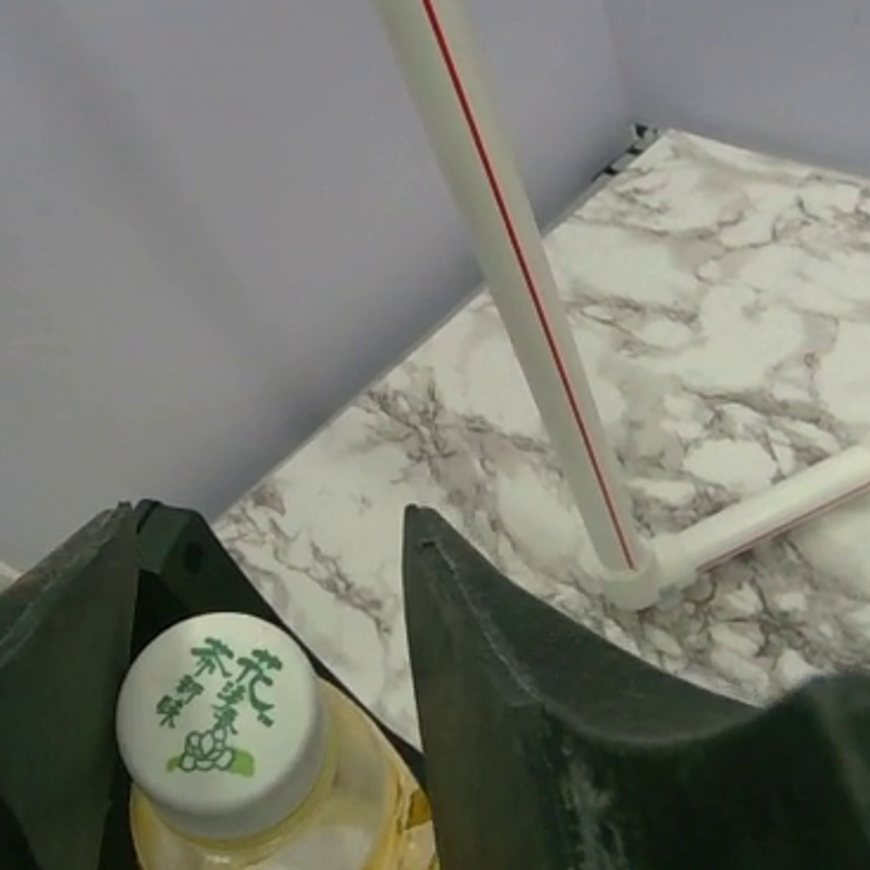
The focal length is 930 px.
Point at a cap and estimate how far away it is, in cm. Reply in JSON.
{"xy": [218, 710], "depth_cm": 13.1}
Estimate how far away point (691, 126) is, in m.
0.798
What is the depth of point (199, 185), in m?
0.638
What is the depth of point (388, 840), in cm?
16.5
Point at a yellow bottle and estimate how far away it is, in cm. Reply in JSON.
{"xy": [235, 800], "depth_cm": 12.9}
